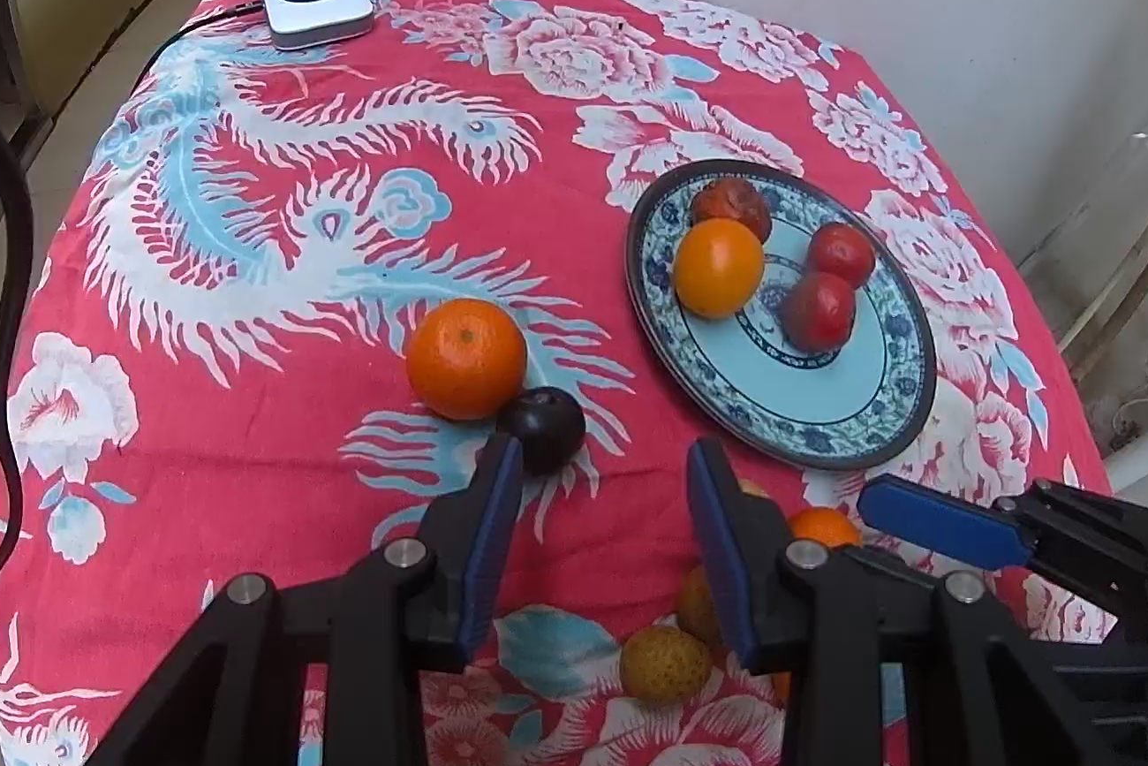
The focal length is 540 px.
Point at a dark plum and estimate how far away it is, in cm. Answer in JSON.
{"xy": [545, 428], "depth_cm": 14.0}
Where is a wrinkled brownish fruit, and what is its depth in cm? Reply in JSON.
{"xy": [732, 208], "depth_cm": 19.9}
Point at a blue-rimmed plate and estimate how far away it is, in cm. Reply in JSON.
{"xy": [833, 406], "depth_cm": 19.3}
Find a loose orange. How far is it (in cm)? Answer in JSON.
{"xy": [465, 360], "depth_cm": 13.9}
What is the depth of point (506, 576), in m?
0.14
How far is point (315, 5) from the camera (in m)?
0.24
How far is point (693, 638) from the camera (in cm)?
12.2
